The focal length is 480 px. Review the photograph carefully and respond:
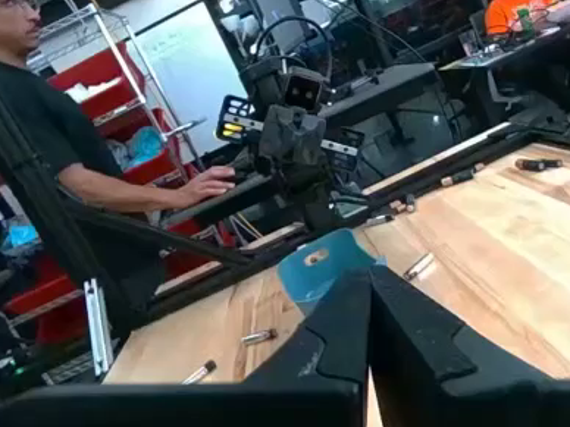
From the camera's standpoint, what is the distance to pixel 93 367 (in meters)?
0.731

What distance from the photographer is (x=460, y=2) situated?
3410 mm

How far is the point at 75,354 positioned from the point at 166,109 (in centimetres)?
214.1

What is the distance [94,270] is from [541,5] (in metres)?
2.593

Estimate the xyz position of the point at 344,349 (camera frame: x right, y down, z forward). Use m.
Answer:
(0.008, 0.019, 0.066)

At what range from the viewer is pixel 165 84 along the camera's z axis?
3174mm

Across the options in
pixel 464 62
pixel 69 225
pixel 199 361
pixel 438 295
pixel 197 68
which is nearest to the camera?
pixel 438 295

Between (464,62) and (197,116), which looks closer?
(464,62)

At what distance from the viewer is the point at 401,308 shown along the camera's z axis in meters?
0.079

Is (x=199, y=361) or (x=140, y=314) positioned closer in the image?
(x=199, y=361)

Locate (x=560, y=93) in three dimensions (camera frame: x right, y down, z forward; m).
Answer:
(1.637, -0.715, 2.666)

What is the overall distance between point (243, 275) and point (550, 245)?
0.476m

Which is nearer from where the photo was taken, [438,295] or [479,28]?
[438,295]

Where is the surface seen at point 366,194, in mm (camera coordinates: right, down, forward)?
(153, -36, 873)

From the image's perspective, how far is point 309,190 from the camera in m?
0.736

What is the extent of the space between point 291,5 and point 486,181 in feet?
2.258

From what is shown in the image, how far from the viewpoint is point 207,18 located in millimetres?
3172

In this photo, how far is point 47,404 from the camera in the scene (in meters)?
0.036

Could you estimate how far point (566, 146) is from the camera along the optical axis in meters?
0.648

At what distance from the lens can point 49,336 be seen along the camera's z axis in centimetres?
272.0

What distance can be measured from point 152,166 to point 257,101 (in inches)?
75.03

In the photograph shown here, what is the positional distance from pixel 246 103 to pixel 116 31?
2.610 meters

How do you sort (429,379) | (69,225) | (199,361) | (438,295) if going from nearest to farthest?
(429,379)
(438,295)
(199,361)
(69,225)
